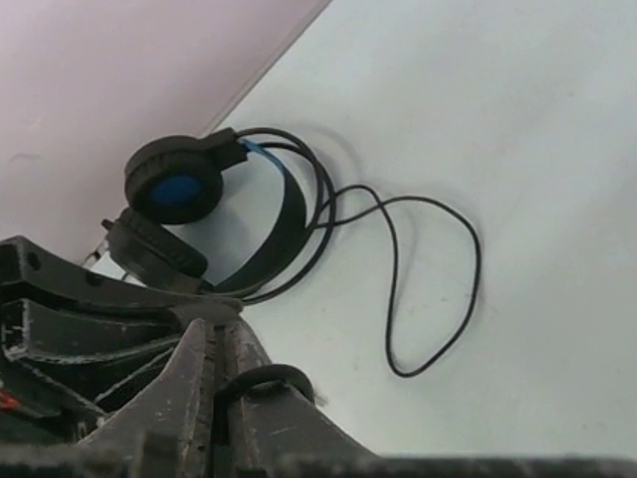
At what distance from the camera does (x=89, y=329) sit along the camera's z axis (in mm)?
257

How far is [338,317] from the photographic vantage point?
0.572 m

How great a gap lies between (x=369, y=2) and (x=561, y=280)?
1.244ft

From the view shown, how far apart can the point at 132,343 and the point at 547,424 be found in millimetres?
307

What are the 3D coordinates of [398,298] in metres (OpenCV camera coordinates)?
(0.063, 0.049, 0.554)

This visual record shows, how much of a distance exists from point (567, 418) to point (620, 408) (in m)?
0.032

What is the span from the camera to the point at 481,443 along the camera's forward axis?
47.4cm

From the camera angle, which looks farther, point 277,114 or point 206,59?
point 206,59

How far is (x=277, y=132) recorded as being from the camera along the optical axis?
0.649 metres

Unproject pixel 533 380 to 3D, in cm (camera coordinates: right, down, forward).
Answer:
(14.6, 9.8, 47.8)

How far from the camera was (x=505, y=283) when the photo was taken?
51.7 centimetres

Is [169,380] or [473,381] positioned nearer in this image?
[169,380]

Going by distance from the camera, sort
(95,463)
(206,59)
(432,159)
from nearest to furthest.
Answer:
(95,463) < (432,159) < (206,59)

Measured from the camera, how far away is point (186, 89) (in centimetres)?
79.6

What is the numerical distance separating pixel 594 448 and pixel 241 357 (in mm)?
393

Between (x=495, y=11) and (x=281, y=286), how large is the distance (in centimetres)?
31.8

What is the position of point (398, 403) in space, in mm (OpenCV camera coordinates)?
(59, 126, 515)

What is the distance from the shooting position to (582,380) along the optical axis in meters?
0.464

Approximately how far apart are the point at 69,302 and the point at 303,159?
0.437m

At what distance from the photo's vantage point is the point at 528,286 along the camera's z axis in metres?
0.508

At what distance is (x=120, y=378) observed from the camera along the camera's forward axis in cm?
27.9

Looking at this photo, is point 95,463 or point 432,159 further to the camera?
point 432,159

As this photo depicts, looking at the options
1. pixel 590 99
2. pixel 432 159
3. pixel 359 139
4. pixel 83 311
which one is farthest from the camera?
pixel 359 139
